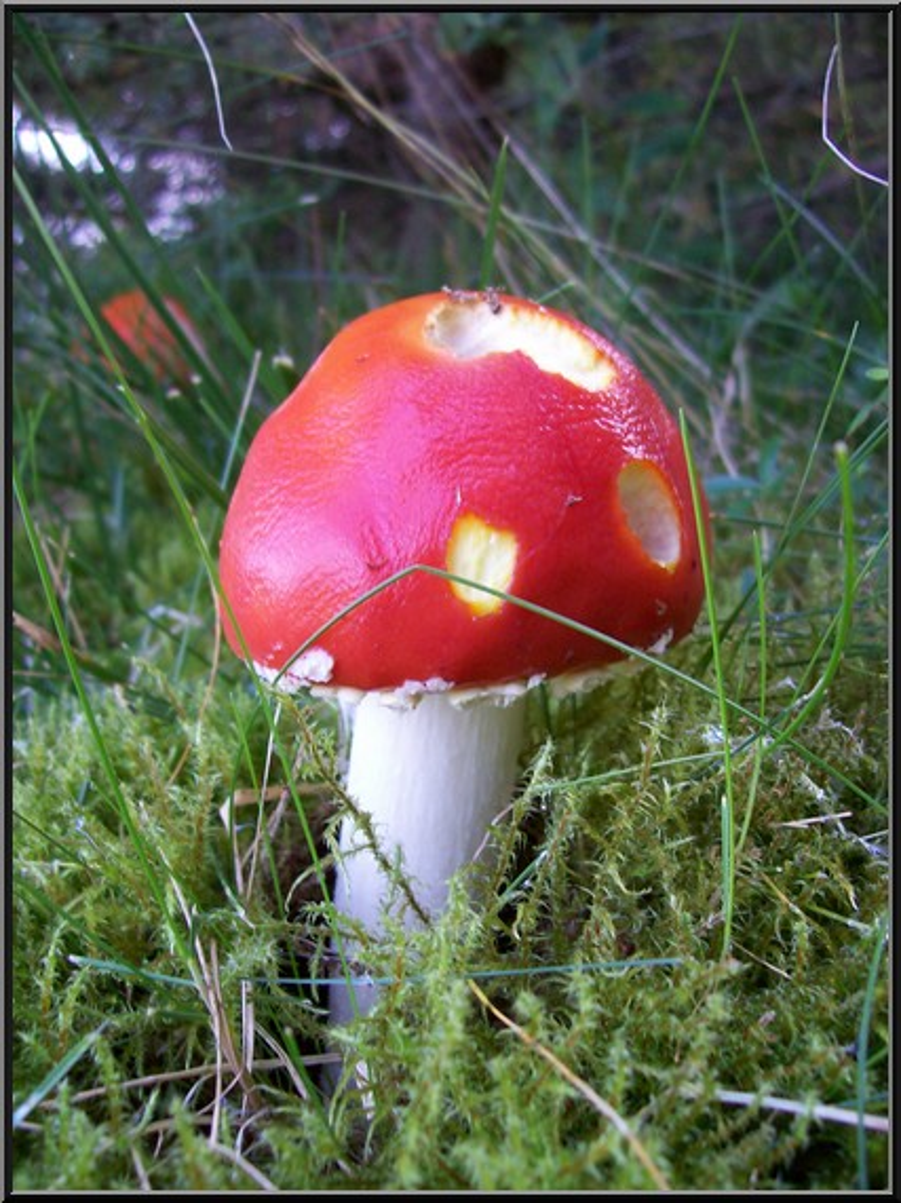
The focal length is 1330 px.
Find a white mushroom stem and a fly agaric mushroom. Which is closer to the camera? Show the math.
White mushroom stem: at (418, 809), depth: about 23.1 cm
Fly agaric mushroom: at (473, 507), depth: about 19.6 cm
Compare the depths: 19.6 < 23.1
Answer: fly agaric mushroom
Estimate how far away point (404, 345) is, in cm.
21.2
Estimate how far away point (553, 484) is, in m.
0.199
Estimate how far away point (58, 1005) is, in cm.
20.6
